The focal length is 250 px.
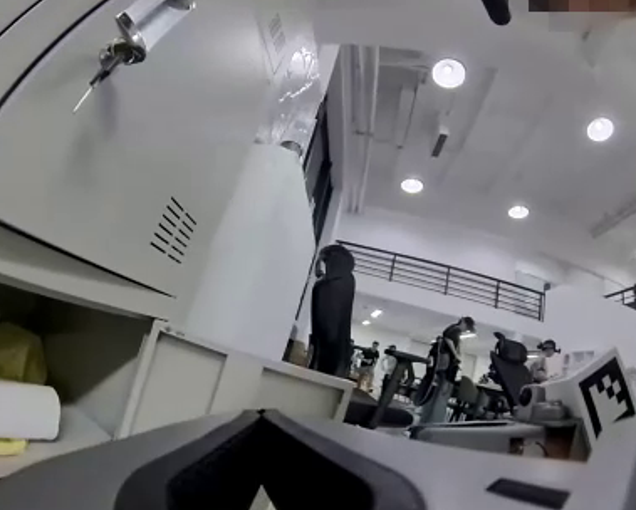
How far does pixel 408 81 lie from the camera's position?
13.840ft

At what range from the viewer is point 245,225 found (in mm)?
418

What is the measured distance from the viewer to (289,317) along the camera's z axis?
741 millimetres

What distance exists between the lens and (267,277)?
469 millimetres

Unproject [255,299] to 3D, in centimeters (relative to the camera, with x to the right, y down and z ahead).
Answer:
(-10.7, 7.8, 42.8)

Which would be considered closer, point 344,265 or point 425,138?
point 344,265

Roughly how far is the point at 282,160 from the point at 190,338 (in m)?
0.356

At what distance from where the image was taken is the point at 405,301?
20.117ft

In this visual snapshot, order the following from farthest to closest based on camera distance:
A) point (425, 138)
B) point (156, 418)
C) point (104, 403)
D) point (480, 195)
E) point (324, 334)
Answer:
1. point (480, 195)
2. point (425, 138)
3. point (324, 334)
4. point (104, 403)
5. point (156, 418)

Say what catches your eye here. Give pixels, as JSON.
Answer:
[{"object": "white paper roll", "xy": [2, 406]}]

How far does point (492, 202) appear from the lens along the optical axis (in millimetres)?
5790

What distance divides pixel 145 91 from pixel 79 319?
1.279 ft

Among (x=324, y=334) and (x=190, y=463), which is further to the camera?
(x=324, y=334)

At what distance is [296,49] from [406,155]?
566.3cm

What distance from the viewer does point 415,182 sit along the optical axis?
6018mm

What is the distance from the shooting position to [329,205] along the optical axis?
6606 mm

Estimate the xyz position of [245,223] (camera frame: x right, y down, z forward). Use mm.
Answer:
(-121, -55, 419)

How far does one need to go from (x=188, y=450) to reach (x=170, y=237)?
25.4cm
